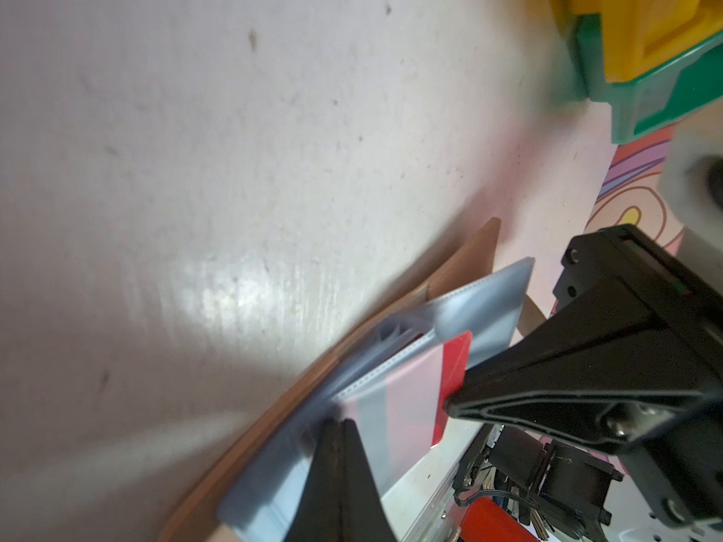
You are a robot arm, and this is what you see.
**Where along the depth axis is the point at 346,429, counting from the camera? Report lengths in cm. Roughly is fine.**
9 centimeters

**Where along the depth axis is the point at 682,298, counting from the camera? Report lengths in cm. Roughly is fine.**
13 centimeters

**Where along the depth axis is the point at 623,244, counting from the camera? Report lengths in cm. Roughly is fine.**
15 centimeters

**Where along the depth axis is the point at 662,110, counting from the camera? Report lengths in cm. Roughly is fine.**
22 centimeters

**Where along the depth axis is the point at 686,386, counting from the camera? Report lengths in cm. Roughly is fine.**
11 centimeters

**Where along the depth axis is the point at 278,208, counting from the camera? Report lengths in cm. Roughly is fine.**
6 centimeters

